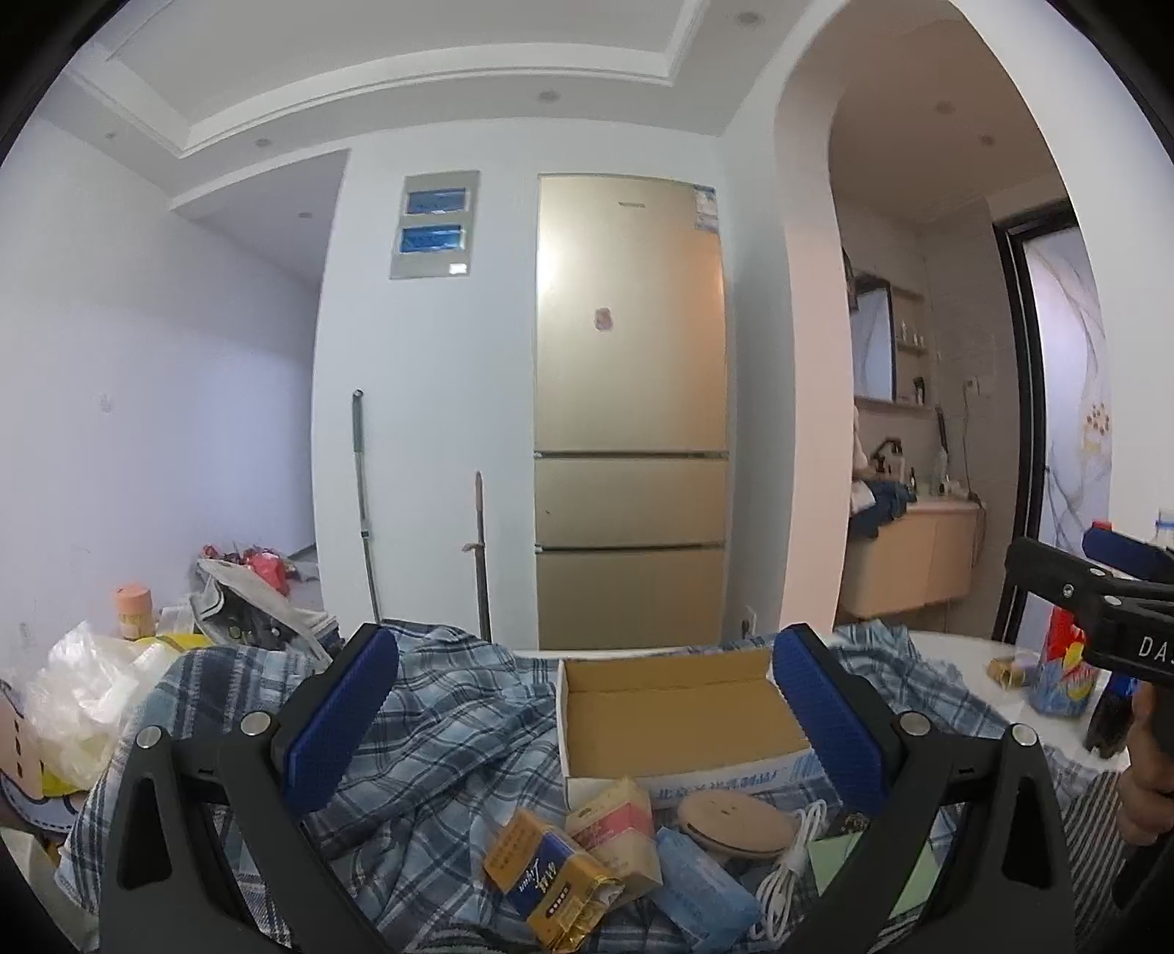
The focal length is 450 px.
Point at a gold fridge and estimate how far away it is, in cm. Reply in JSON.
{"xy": [629, 379], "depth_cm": 114.0}
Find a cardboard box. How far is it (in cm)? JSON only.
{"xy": [674, 723], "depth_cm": 38.3}
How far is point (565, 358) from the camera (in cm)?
112.2
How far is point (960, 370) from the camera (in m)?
1.569
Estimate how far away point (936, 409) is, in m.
1.749
